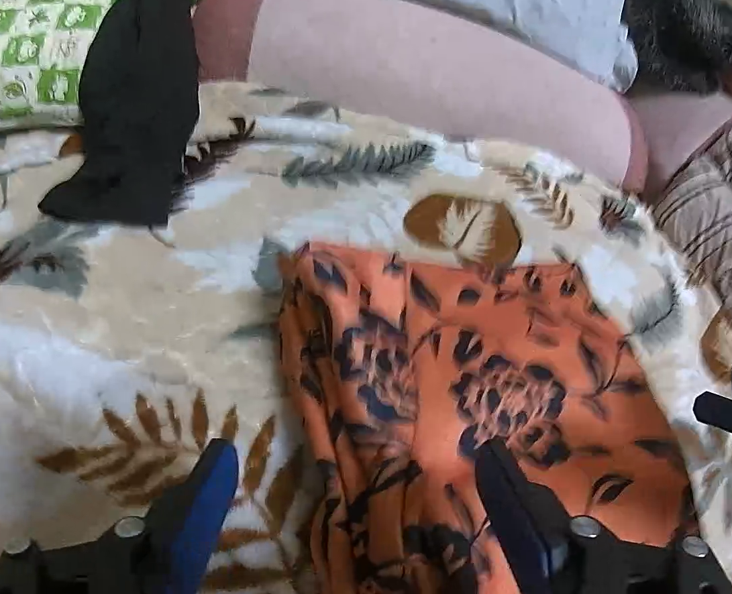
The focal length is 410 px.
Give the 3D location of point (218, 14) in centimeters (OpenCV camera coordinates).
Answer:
(-18.7, -37.7, 42.2)

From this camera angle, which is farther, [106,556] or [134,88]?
[134,88]

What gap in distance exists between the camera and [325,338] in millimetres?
191

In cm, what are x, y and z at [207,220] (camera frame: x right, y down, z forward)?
(-12.6, -6.3, 31.0)

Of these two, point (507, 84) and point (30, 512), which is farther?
point (507, 84)

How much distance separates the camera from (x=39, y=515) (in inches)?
4.69

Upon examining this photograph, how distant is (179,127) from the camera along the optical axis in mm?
344

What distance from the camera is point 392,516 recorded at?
0.129m

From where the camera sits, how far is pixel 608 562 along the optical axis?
0.055m

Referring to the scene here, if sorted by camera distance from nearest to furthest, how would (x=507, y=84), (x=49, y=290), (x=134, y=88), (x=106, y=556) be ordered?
(x=106, y=556) < (x=49, y=290) < (x=134, y=88) < (x=507, y=84)

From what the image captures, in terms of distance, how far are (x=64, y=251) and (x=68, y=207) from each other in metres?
0.063

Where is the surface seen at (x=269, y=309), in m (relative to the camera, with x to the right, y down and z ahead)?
(-0.063, 0.008, 0.262)

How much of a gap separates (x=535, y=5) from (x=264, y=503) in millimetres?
769

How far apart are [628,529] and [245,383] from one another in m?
0.219

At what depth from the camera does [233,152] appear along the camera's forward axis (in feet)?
1.277

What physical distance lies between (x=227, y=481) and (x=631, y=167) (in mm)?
789

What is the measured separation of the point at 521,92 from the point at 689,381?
0.449 m

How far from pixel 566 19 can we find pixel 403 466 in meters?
0.769

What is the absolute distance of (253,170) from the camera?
1.249 ft

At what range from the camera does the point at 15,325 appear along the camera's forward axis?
162 mm

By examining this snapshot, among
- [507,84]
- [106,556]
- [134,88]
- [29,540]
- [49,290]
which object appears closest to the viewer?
[106,556]

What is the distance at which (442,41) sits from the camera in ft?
1.621
